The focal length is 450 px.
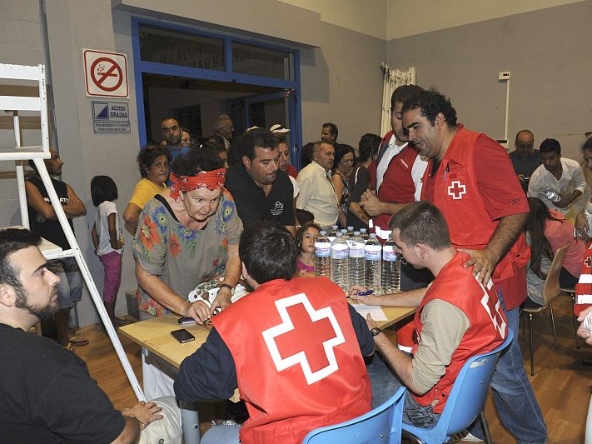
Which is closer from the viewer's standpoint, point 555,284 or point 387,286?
point 387,286

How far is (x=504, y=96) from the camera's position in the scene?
272 inches

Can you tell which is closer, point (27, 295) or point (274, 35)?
point (27, 295)

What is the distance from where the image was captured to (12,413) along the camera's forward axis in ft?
3.96

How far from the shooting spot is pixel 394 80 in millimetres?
7871

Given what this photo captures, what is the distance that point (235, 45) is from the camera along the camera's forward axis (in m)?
5.83

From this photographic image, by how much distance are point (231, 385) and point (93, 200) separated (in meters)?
3.47

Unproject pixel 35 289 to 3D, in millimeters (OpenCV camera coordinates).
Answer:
(-816, 211, 1436)

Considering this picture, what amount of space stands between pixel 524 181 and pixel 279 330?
5522 mm

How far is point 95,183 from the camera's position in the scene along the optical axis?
4354 millimetres

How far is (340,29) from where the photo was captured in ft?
23.2

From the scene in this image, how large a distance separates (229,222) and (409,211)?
1075mm

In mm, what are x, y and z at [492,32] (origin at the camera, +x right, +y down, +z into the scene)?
(3043, -2926, 6887)

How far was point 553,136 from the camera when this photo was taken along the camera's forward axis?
6518 millimetres

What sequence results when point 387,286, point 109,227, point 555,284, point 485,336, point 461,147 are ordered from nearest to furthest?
point 485,336 < point 461,147 < point 387,286 < point 555,284 < point 109,227

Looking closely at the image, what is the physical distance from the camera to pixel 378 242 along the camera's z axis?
2.81 m

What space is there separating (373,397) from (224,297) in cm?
84

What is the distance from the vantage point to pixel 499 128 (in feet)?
23.0

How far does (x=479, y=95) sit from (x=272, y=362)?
23.0 ft

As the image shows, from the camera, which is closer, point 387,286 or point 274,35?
point 387,286

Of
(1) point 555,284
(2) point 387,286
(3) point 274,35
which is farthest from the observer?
(3) point 274,35

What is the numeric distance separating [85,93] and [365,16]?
4994 millimetres

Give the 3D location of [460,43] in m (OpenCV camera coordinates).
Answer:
(2.66, -2.89, 7.22)
